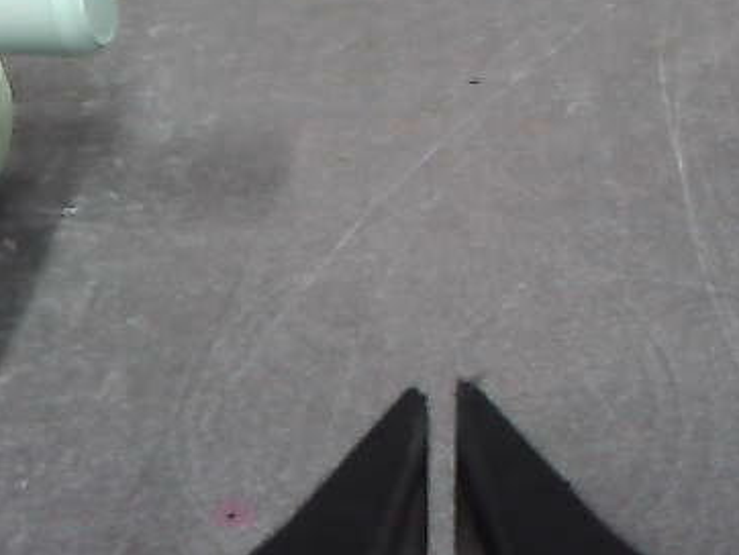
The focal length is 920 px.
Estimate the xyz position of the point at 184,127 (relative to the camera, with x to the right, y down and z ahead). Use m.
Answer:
(-0.085, -0.070, 0.428)

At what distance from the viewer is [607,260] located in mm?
328

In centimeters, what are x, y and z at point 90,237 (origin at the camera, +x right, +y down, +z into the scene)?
(-10.7, -1.6, 36.3)

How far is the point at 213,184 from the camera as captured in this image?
0.39 m

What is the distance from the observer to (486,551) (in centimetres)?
9.5

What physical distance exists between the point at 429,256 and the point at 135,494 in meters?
0.13

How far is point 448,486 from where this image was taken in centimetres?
25.8

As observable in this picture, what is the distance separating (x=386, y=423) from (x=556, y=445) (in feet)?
0.54

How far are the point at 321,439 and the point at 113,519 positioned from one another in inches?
2.33

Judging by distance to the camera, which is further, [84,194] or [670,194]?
[84,194]

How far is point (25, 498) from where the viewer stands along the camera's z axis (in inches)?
10.59

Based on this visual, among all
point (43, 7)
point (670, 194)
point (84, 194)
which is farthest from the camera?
point (84, 194)

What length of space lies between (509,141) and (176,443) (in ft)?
0.65

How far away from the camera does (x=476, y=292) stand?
0.32 m

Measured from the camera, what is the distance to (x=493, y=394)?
0.928ft

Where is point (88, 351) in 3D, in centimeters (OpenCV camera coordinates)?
(-9.1, 2.4, 31.3)

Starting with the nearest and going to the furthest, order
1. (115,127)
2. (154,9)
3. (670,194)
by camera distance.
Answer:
(670,194), (115,127), (154,9)

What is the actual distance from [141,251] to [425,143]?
0.423 ft

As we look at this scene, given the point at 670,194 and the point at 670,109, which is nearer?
the point at 670,194

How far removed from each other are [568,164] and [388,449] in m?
0.29

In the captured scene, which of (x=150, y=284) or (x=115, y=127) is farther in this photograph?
(x=115, y=127)

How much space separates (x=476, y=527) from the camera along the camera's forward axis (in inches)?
3.93

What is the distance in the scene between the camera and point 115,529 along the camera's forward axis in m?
0.26
